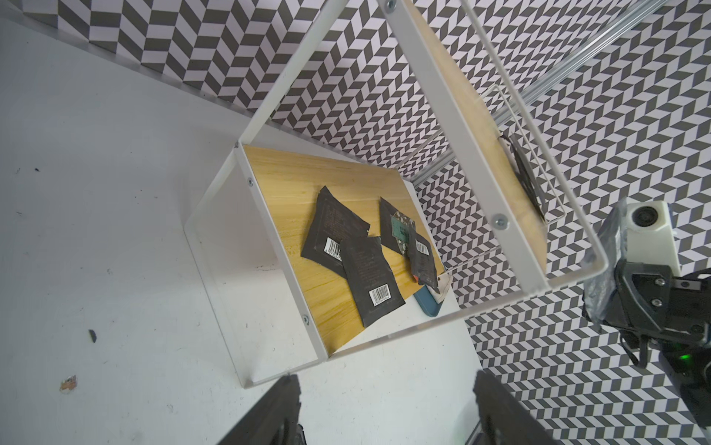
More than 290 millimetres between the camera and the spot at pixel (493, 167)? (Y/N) N
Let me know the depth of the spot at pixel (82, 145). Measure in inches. 11.3
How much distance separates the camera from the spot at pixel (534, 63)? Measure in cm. 65.6
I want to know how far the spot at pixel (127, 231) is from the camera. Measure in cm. 28.3
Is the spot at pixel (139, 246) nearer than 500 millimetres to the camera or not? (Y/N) Y
